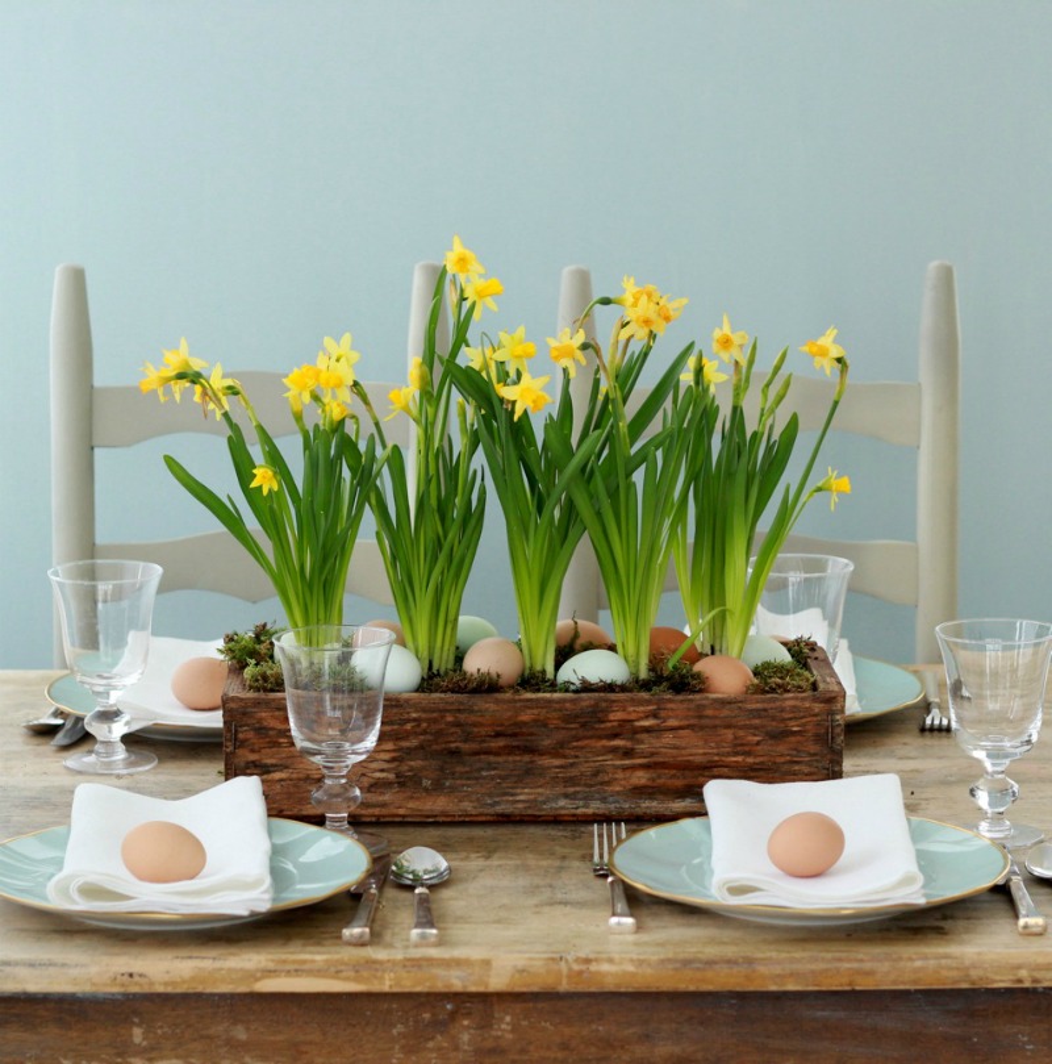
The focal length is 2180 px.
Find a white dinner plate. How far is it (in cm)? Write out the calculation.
Position in the image: (691, 872)
Opposite edges: (616, 868), (1002, 872)
Apparent size = √((1002 − 616)² + (872 − 868)²) = 386 px
True size ≈ 27.1 cm
Distance = focal length × true size / apparent size = 2180 × 27.1 / 386 = 153.1 cm
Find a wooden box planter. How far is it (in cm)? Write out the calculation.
Position in the image: (550, 750)
Opposite edges: (229, 766), (839, 739)
Apparent size = √((839 − 229)² + (766 − 739)²) = 611 px
True size ≈ 46.8 cm
Distance = focal length × true size / apparent size = 2180 × 46.8 / 611 = 167.0 cm
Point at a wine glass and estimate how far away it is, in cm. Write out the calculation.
Position in the image: (337, 709)
Opposite edges: (329, 625), (345, 833)
Apparent size = √((345 − 329)² + (833 − 625)²) = 209 px
True size ≈ 15.1 cm
Distance = focal length × true size / apparent size = 2180 × 15.1 / 209 = 157.5 cm
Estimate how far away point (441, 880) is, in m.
1.548
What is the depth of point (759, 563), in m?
1.821
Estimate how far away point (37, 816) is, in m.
1.691
